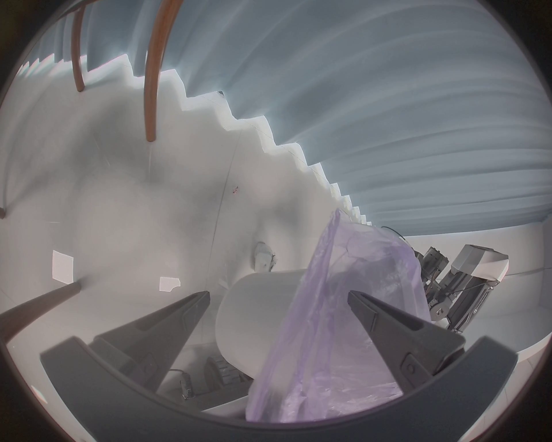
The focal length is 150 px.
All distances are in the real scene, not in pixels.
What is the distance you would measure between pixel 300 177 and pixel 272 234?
0.342 meters

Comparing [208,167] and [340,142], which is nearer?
[208,167]

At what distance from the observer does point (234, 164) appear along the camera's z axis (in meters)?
0.495

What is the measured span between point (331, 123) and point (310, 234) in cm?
52.0

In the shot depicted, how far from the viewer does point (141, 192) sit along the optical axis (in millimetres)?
298

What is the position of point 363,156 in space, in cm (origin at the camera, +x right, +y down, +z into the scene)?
(43.6, -32.4, 63.8)

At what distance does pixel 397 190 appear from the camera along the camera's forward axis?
0.768m

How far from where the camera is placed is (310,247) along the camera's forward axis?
735 mm

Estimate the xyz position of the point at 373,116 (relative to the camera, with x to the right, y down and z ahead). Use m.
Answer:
(0.370, -0.396, 0.426)

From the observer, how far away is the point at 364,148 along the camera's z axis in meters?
0.519

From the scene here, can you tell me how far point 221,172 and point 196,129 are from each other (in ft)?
0.562

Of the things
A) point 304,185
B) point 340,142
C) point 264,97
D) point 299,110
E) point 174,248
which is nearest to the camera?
point 174,248

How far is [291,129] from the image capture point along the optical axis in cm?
51.2

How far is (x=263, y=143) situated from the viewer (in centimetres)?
59.4

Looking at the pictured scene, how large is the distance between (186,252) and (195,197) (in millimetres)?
156

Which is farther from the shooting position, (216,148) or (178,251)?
(216,148)

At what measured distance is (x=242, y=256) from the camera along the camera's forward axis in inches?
18.94

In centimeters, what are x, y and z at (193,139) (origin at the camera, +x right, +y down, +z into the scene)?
(-26.1, -26.1, 39.9)

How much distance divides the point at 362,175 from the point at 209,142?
735mm

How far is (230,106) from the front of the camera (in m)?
0.439

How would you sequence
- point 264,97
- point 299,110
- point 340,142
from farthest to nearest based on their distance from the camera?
point 340,142 → point 299,110 → point 264,97

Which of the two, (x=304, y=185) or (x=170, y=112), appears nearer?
(x=170, y=112)

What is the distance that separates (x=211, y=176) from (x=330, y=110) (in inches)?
16.86
